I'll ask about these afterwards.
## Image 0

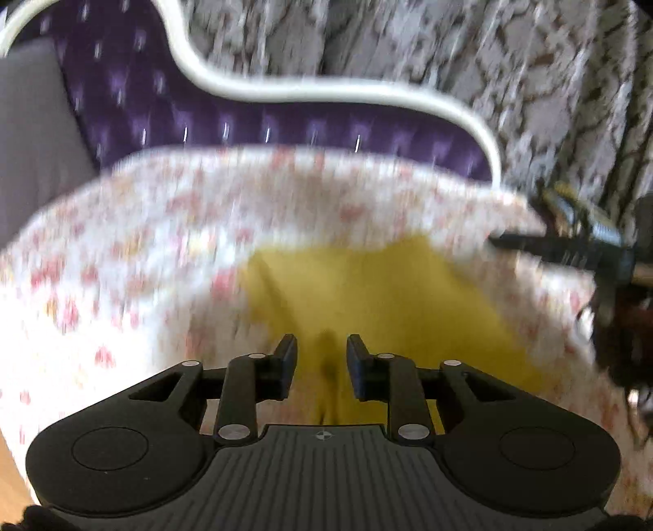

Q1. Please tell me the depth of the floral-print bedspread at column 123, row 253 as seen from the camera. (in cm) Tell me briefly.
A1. 28.7cm, roughly.

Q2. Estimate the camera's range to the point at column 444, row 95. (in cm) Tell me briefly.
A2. About 59.4cm from the camera.

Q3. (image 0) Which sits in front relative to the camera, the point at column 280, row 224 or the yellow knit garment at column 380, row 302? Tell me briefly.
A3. The yellow knit garment at column 380, row 302 is the nearer one.

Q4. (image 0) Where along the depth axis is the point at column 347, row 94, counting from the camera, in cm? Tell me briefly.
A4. 57.1cm, roughly.

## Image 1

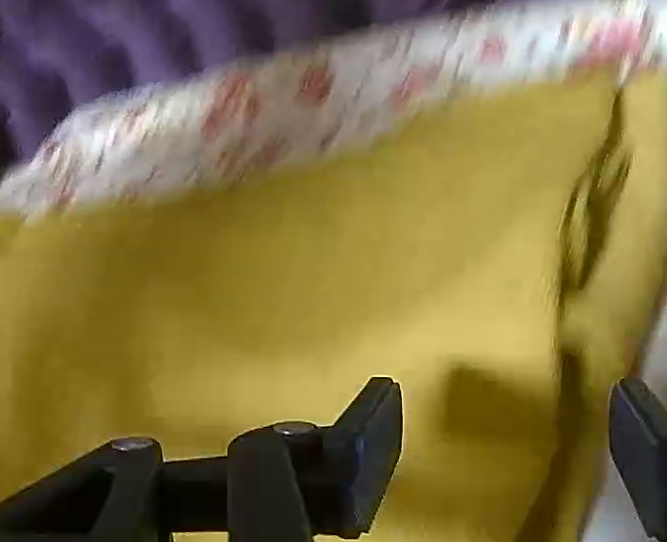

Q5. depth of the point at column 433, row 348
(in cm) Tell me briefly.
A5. The camera is 20.1cm from the point at column 433, row 348.

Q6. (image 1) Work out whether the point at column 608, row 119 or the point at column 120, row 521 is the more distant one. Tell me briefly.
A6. The point at column 608, row 119, it's more distant.

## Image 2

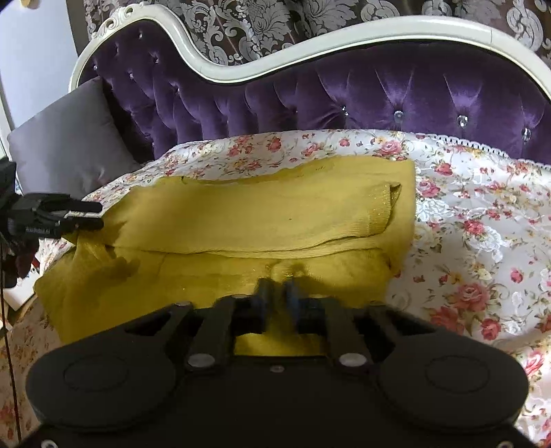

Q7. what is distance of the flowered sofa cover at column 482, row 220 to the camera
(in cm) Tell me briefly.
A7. 17.3cm from the camera.

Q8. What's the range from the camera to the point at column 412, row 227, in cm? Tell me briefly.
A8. It's 17.6cm away.

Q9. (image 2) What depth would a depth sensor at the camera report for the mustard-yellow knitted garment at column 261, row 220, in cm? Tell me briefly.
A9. Roughly 22.6cm.

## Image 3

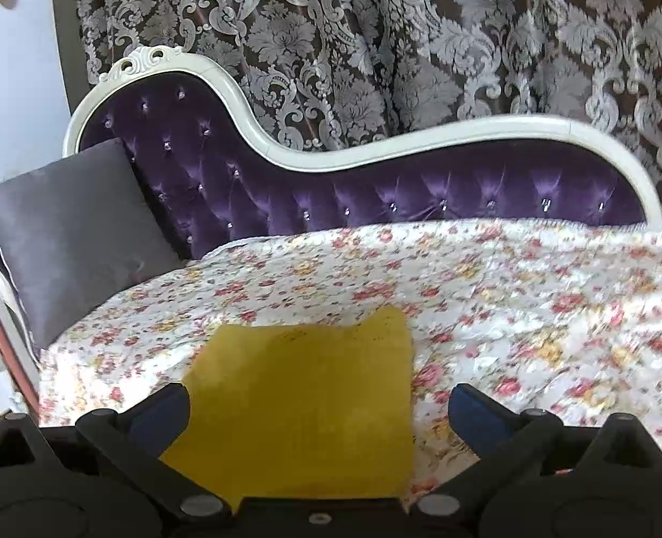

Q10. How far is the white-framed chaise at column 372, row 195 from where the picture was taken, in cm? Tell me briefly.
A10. That's 74.5cm.

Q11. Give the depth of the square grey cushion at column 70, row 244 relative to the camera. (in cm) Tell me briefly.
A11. Estimated at 64.2cm.

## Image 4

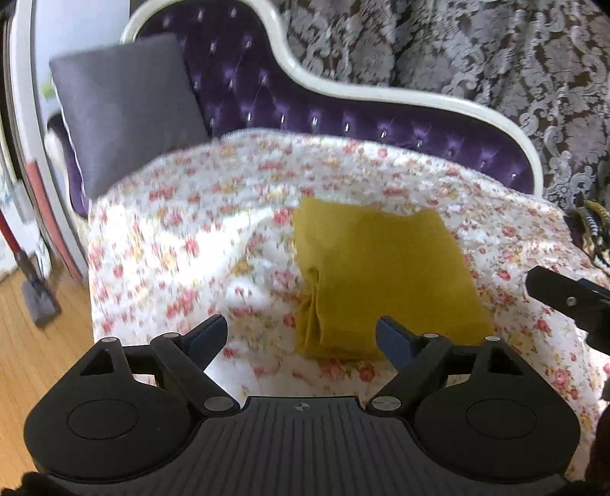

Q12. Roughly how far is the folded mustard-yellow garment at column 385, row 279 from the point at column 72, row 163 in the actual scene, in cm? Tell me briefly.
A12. Best guess: 63.8cm.

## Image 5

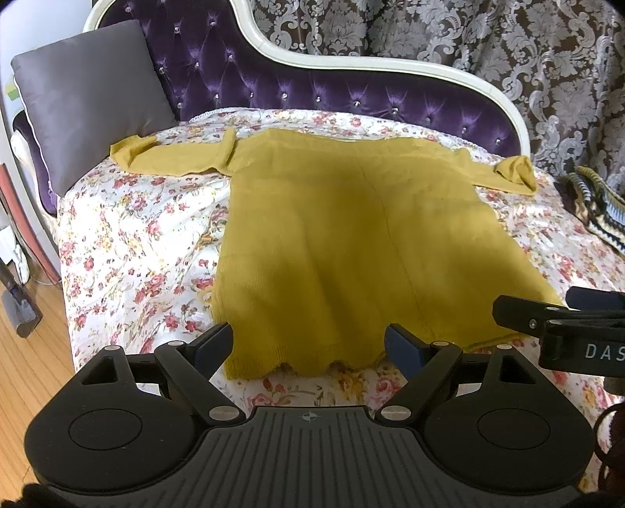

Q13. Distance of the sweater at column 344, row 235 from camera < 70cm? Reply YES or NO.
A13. YES

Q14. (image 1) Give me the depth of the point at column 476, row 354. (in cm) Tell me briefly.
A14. Depth: 19.0cm.

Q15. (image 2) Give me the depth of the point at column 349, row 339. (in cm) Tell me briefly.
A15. Depth: 6.4cm.

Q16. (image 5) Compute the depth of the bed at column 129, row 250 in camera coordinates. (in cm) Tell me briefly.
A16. About 38.2cm.

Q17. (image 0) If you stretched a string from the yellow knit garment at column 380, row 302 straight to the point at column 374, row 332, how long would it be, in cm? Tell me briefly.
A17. ~3.1cm

